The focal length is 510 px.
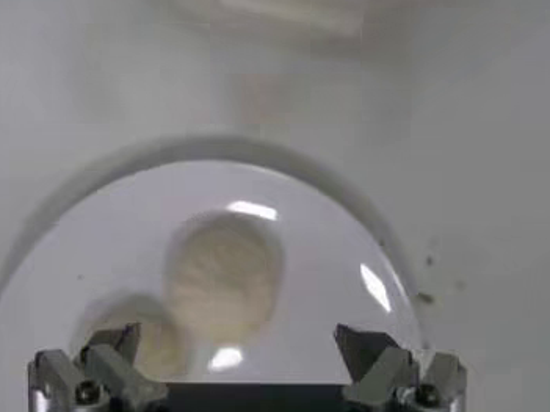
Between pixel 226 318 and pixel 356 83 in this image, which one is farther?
pixel 356 83

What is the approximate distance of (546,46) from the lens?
45.1 centimetres

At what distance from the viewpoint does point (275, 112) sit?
0.389m

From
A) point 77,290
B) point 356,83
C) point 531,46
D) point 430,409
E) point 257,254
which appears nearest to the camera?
point 430,409

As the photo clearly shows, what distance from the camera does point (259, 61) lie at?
1.273 feet

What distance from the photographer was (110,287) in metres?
0.342

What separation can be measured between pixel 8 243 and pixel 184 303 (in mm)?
129

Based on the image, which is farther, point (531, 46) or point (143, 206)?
point (531, 46)

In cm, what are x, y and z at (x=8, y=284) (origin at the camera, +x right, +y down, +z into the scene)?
(-17.5, 5.1, 31.8)

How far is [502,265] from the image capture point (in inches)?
16.85

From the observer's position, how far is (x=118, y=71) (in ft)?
1.189

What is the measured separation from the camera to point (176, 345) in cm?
35.3

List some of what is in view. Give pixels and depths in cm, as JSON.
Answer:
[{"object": "plate", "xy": [38, 299], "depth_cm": 32.5}]

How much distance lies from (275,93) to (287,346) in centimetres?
18.8

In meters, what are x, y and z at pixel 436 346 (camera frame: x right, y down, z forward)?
(0.122, 0.108, 0.407)

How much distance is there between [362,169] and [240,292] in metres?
0.132

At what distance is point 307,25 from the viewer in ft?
1.186

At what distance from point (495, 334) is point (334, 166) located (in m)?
0.185
